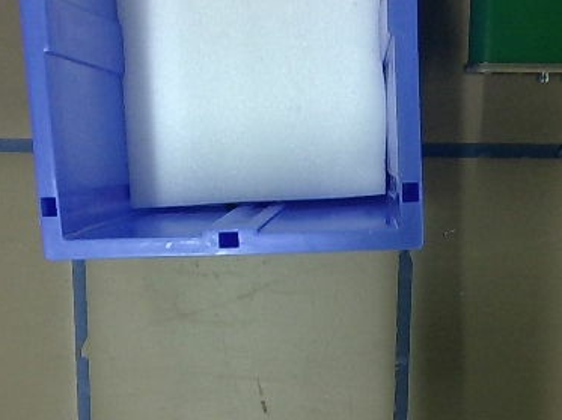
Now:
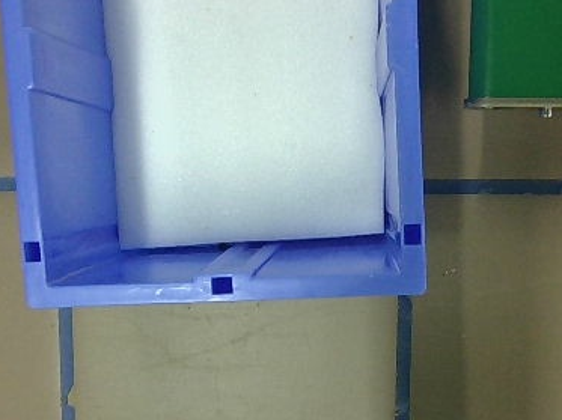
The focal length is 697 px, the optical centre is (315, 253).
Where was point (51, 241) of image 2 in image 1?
[67, 197]
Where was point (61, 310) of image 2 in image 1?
[75, 263]
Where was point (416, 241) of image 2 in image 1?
[414, 198]
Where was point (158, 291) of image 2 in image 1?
[168, 244]
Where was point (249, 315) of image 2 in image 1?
[255, 272]
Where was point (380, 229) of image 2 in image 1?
[381, 190]
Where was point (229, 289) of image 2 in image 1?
[236, 244]
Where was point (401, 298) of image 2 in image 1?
[401, 256]
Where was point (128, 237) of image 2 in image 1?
[139, 196]
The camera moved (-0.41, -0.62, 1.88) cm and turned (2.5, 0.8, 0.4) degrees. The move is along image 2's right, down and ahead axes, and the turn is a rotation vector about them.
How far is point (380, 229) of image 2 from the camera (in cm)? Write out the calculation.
Match in image 1: (381, 190)
Lens distortion: small
With the camera's turn undone = (381, 190) rotated by (-2.5, -0.8, -0.4) degrees = (371, 220)
Disparity in x = 371 − 380 = -9 px, too small to triangulate
Depth by eye ≈ 43.6 cm
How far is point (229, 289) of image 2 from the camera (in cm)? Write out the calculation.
Match in image 1: (236, 244)
Lens distortion: small
With the camera's turn undone = (236, 244) rotated by (-2.5, -0.8, -0.4) degrees = (226, 275)
Disparity in y = 275 − 289 = -14 px
Pixels from centre = 275 − 253 = 22 px
Depth = (focal length × move down − pixels from centre × move ahead) / disparity = (697 × (-0.62) − 22 × 1.88) / (-14) = (-432.14 − 41.36) / (-14) = -473.5 / (-14) = 33.8 cm
